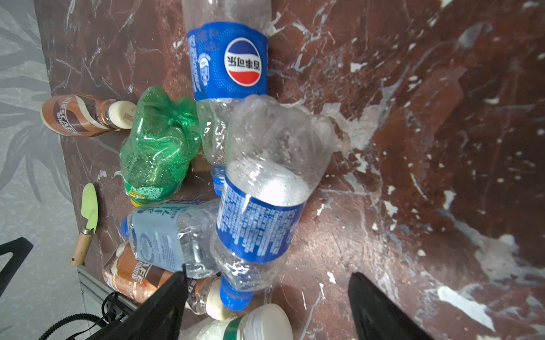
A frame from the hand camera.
**Question:** If you spun the picture half a turn, which of the Pepsi bottle at (226, 25) or the brown bottle at (82, 116) would sit higher in the frame?
**Answer:** The brown bottle

**Question:** After a horizontal flip of the picture, which one should I tell a viewer is the leftmost, the brown bottle at (82, 116) or the Pepsi bottle at (226, 25)?
**Answer:** The Pepsi bottle

**Question:** A person stands opposite the camera, facing it. Is 'reach right from the brown bottle at (82, 116)' the right advice for getting the Pepsi bottle at (226, 25)?
**Answer:** No

**Question:** If a torch held at the camera lights two identical objects, which ends up lit more weakly, the Pepsi bottle at (226, 25) or the brown bottle at (82, 116)?
**Answer:** The brown bottle

**Question:** If the brown bottle at (82, 116) and the Pepsi bottle at (226, 25) were slid sideways until both sat on one line of sight from the camera, which would block the view of the other, the brown bottle at (82, 116) or the Pepsi bottle at (226, 25)?
**Answer:** The Pepsi bottle

